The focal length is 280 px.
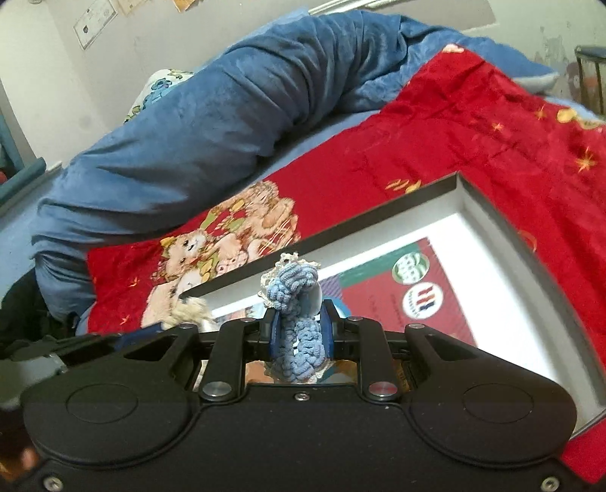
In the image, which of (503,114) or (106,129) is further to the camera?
(106,129)

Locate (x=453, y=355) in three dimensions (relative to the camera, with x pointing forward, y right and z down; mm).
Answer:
(69, 45, 35)

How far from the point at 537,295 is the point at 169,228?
2.177 ft

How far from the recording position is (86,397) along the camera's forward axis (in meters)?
0.04

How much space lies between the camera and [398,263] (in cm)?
22.1

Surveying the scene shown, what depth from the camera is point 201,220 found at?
55.0cm

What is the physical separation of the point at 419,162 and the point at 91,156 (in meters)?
0.71

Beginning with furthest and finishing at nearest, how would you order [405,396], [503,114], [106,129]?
[106,129]
[503,114]
[405,396]

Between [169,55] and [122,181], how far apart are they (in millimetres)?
782

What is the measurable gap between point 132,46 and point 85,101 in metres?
0.40

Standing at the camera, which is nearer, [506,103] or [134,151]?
[506,103]

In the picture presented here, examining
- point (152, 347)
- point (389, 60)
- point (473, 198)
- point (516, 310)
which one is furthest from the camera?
point (389, 60)

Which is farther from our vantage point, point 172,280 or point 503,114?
point 172,280

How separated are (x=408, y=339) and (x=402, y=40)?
2.438ft

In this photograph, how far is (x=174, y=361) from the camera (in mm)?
65

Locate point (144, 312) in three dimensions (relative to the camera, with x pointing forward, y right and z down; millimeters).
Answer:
(387, -248, 118)

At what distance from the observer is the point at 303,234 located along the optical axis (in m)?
0.34

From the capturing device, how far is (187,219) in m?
0.61

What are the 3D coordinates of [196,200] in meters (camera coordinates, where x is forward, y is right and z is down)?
(0.599, -0.234, -0.085)

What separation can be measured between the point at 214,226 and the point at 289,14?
0.88 m

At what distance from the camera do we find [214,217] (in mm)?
529

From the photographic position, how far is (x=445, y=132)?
1.123 feet

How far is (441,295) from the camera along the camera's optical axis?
179mm
